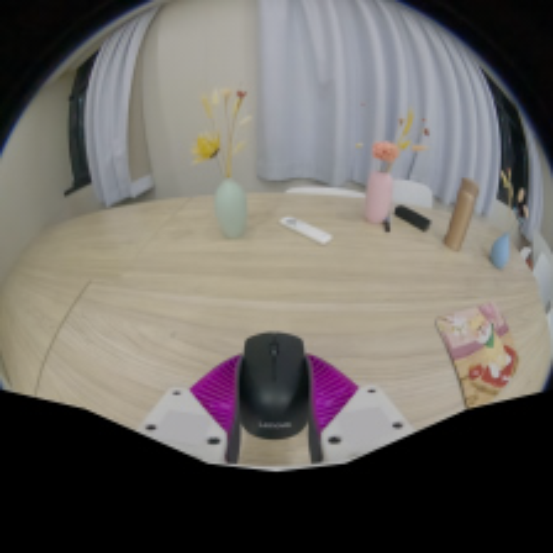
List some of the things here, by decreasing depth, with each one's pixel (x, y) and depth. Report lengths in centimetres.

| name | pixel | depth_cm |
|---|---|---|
| white chair | [415, 193] | 97.8 |
| black rectangular object | [418, 220] | 53.6 |
| white remote control | [292, 223] | 52.4 |
| pink vase | [378, 203] | 50.2 |
| green vase | [230, 201] | 42.0 |
| pink flower | [388, 151] | 38.3 |
| yellow flower | [206, 146] | 34.7 |

